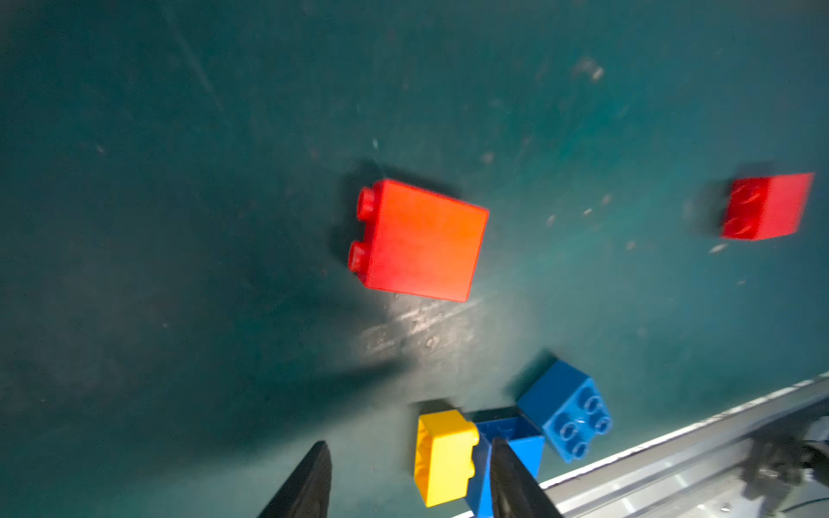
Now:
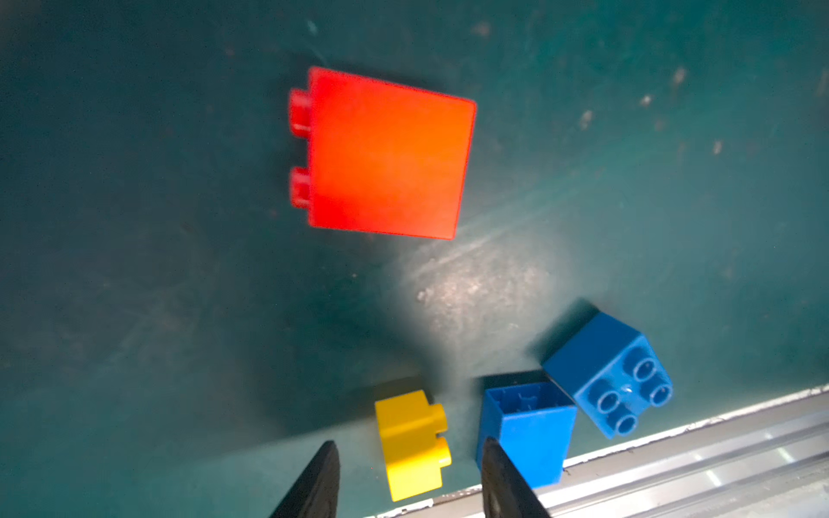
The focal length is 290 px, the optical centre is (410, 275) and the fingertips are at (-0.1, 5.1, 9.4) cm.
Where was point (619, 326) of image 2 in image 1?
[573, 371]
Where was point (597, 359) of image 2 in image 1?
[559, 396]
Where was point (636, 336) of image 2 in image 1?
[586, 378]
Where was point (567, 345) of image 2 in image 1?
[536, 384]
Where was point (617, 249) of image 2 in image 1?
[568, 311]
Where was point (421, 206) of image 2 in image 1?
[446, 278]
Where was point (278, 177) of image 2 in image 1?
[333, 245]
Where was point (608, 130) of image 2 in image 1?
[563, 229]
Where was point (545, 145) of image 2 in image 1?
[523, 236]
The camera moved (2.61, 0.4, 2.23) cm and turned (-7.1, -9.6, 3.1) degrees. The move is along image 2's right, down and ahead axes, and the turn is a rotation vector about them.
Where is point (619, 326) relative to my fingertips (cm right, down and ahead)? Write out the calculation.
In image 1: (573, 371)
Lens distortion: small
Without the rotation = (573, 371) rotated by (7.1, 9.6, -3.1) degrees = (642, 330)
Disparity in x = 642 − 619 = 23 px
Pixels from centre = 642 − 410 = 232 px
Depth = (focal length × move right − pixels from centre × move ahead) / disparity = (290 × 2.61 − 232 × 2.23) / 23 = (756.9 − 517.36) / 23 = 239.54 / 23 = 10.4 cm
Right of the camera = (x − centre x) × depth / focal length = (619 − 410) × 10.4 / 290 = 7.5 cm
Down from the camera = (y − centre y) × depth / focal length = (326 − 275) × 10.4 / 290 = 1.8 cm
Offset = (right, down, depth) − fingertips = (7.5, 1.8, 10.4) − (-0.1, 5.1, 9.4) = (7.6, -3.3, 1.0) cm
Between the fingers? no
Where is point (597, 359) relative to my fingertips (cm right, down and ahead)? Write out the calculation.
In image 1: (559, 396)
Lens distortion: small
Without the rotation = (559, 396) rotated by (7.1, 9.6, -3.1) degrees = (624, 356)
Disparity in x = 624 − 597 = 27 px
Pixels from centre = 624 − 410 = 214 px
Depth = (focal length × move right − pixels from centre × move ahead) / disparity = (290 × 2.61 − 214 × 2.23) / 27 = (756.9 − 477.22) / 27 = 279.68 / 27 = 10.4 cm
Right of the camera ≈ 6.7 cm
Down from the camera ≈ 2.8 cm
Offset = (right, down, depth) − fingertips = (6.7, 2.8, 10.4) − (-0.1, 5.1, 9.4) = (6.8, -2.3, 1.0) cm
Between the fingers? no
